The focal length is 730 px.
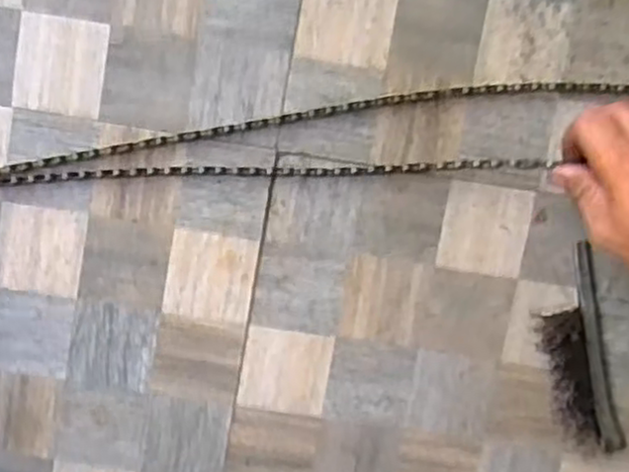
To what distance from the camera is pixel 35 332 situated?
0.532m

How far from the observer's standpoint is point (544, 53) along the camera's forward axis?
0.596 metres

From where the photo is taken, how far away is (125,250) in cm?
54.3

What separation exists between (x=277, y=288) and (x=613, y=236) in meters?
0.230

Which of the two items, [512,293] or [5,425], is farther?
[512,293]

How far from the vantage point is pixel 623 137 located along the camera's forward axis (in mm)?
526

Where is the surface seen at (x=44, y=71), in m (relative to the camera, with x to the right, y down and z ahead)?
(-0.199, -0.121, 0.529)

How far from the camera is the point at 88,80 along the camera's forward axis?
53.5cm

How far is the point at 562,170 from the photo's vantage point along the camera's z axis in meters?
0.574

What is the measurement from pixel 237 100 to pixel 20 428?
303 mm

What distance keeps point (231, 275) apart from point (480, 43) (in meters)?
0.249

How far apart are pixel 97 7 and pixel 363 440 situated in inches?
15.18

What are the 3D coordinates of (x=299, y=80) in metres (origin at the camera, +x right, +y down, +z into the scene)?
(-0.014, -0.113, 0.565)

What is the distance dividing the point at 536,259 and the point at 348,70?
20.7 cm

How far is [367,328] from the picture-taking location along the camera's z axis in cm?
58.3

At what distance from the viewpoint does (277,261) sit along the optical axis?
1.863 ft

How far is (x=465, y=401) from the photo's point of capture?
0.597 meters

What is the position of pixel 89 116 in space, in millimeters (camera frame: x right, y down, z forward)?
(-167, -89, 537)

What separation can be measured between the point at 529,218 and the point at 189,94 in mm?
274
